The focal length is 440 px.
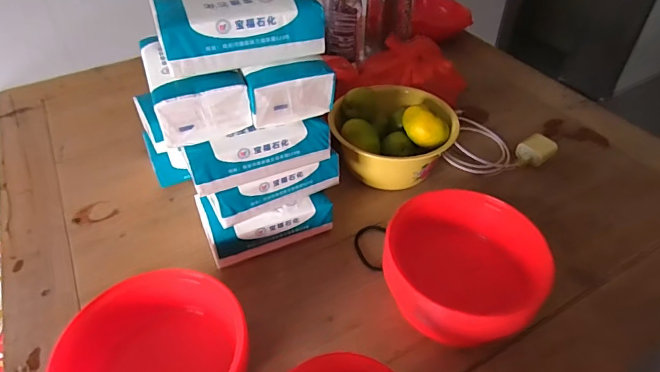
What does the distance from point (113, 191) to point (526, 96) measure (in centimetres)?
74.4

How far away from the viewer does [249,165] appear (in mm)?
475

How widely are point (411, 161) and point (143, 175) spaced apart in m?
0.41

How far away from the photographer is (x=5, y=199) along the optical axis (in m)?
0.66

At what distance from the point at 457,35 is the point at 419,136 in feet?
1.64

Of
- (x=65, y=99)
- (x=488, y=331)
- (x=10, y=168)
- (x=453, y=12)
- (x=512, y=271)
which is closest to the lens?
(x=488, y=331)

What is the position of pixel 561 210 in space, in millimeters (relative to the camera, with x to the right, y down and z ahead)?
(322, 34, 612)

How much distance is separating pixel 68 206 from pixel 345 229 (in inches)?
15.88

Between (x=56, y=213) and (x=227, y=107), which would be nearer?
(x=227, y=107)

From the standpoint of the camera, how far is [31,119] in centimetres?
80.3

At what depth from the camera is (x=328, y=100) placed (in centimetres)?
48.0

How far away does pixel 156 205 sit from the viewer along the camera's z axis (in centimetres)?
63.7

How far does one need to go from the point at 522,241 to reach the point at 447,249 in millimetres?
81

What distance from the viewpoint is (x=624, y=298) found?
0.53 m

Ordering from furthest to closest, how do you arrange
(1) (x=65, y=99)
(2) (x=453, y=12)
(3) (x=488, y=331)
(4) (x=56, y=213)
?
1. (2) (x=453, y=12)
2. (1) (x=65, y=99)
3. (4) (x=56, y=213)
4. (3) (x=488, y=331)

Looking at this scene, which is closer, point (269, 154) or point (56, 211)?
point (269, 154)

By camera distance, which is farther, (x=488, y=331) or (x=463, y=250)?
(x=463, y=250)

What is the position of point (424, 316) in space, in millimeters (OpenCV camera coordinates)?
(94, 131, 440)

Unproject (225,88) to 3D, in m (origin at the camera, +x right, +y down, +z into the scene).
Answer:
(-0.104, -0.096, 0.434)

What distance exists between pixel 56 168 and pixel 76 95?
0.745 ft

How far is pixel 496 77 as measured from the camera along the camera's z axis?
0.86m

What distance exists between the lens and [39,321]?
50.4 cm

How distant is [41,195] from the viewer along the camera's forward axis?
65.4 cm
